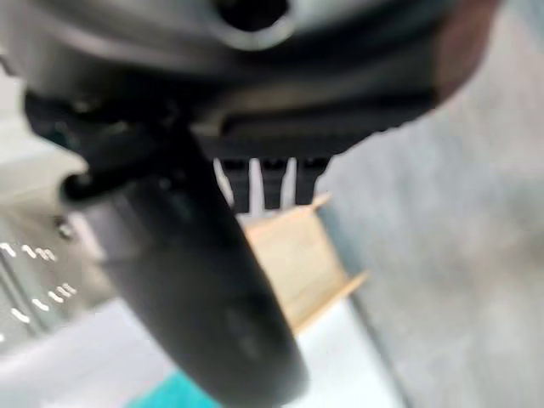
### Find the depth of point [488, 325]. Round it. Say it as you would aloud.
twenty-eight inches

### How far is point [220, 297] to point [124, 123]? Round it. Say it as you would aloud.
two inches

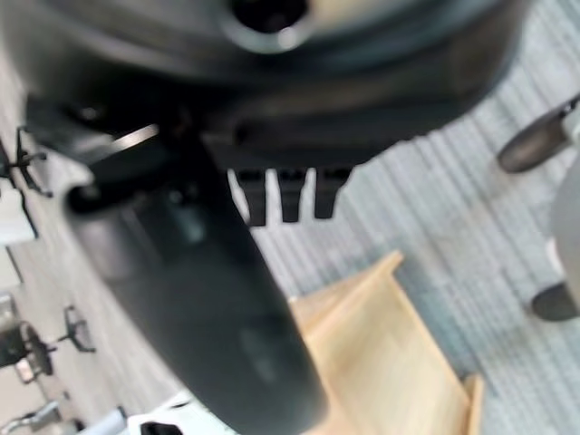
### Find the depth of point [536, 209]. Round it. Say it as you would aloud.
twenty inches

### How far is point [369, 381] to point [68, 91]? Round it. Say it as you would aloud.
nineteen inches

